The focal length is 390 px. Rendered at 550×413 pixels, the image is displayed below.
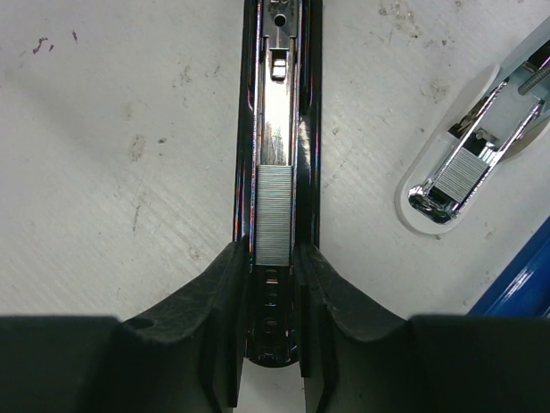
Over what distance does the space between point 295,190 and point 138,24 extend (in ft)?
0.328

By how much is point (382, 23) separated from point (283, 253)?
4.06 inches

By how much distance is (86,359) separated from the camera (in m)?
0.033

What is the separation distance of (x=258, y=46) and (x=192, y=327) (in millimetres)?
111

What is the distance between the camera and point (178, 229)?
16.5 centimetres

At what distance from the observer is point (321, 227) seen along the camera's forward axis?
0.162m

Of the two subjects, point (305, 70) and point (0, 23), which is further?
point (0, 23)

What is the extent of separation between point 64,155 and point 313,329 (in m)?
0.136

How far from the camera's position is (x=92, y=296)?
0.168 m

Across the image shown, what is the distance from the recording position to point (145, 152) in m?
0.165

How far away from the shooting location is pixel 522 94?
0.135 metres

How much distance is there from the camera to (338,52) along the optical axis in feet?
0.523

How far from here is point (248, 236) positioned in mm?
145

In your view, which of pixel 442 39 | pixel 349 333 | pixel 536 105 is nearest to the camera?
pixel 349 333

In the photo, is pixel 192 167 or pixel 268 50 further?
pixel 192 167

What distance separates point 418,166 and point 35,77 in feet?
0.548

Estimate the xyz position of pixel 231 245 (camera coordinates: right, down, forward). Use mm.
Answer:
(-16, 14, 140)

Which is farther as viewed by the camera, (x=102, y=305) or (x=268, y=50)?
(x=102, y=305)

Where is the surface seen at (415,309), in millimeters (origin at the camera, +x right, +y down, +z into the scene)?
(59, 43, 160)

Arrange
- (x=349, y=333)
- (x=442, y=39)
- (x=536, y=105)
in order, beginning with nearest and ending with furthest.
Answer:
(x=349, y=333) < (x=536, y=105) < (x=442, y=39)

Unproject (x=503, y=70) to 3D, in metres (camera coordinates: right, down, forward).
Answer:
(0.079, -0.047, 0.132)

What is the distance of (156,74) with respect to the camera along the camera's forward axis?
0.539 ft

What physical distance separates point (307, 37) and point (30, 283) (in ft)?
0.512
